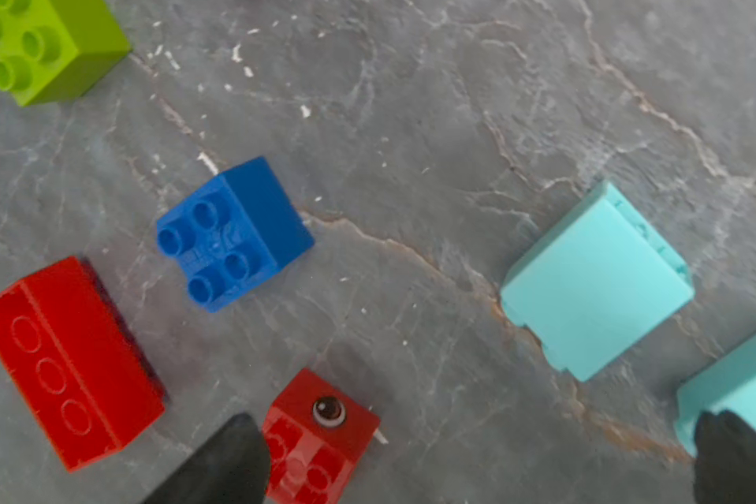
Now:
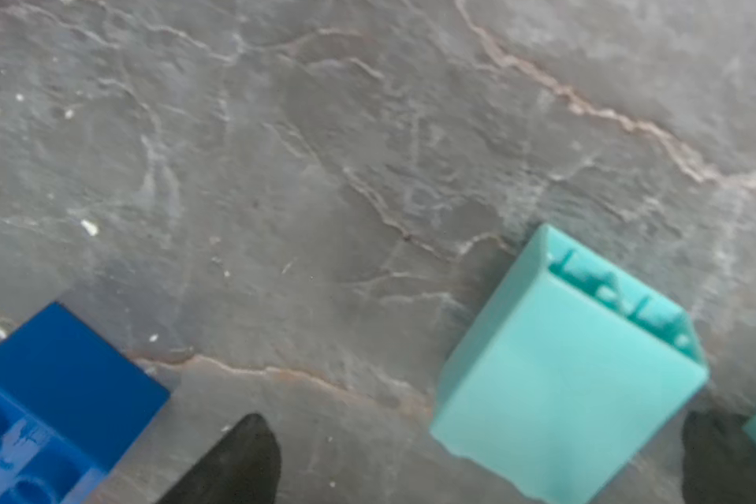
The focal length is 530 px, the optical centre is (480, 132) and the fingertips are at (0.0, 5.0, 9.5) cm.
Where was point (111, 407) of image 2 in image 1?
[285, 234]
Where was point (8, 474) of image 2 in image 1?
[223, 249]
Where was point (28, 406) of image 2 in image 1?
[246, 210]
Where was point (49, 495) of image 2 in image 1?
[244, 269]
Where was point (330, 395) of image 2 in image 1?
[425, 271]
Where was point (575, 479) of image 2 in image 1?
[590, 350]
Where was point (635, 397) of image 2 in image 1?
[645, 299]
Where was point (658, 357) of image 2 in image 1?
[666, 275]
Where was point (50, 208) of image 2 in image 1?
[284, 92]
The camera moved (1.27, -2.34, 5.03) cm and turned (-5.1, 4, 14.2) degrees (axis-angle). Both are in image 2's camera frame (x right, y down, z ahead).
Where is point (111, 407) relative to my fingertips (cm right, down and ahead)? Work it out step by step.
In image 1: (285, 234)
Lens distortion: small
Corrected for the turn = (285, 234) rotated by (5.1, -4, -14.2) degrees = (272, 238)
Shift in y = 238 - 407 = -169 px
Pixels from centre = 238 - 132 = 106 px
Depth = (focal length * move down - pixels from centre * move ahead) / shift = (530 * (-2.34) - 106 * 5.03) / (-169) = (-1240.2 - 533.18) / (-169) = -1773.38 / (-169) = 10.5 cm
Right of the camera ~ -7.3 cm
Down from the camera ~ 5.1 cm
From the fingertips = (right, down, depth) - fingertips = (-7.3, 5.1, 10.5) - (0.0, 5.0, 9.5) = (-7.3, 0.1, 1.0) cm
Between the fingers? no
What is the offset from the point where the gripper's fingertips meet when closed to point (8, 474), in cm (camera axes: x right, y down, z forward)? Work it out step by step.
In image 1: (223, 249)
Lens distortion: small
Corrected for the turn = (223, 249) rotated by (5.1, -4, -14.2) degrees = (214, 268)
Shift in x = 214 - 8 = 206 px
Pixels from centre = 214 - 480 = -266 px
Depth = (focal length * move right - pixels from centre * move ahead) / shift = (530 * 1.27 - (-266) * 5.03) / 206 = (673.1 - (-1337.98)) / 206 = 2011.08 / 206 = 9.8 cm
Right of the camera ~ -8.7 cm
Down from the camera ~ 5.9 cm
From the fingertips = (right, down, depth) - fingertips = (-8.7, 5.9, 9.8) - (0.0, 5.0, 9.5) = (-8.7, 0.9, 0.3) cm
Between the fingers? no
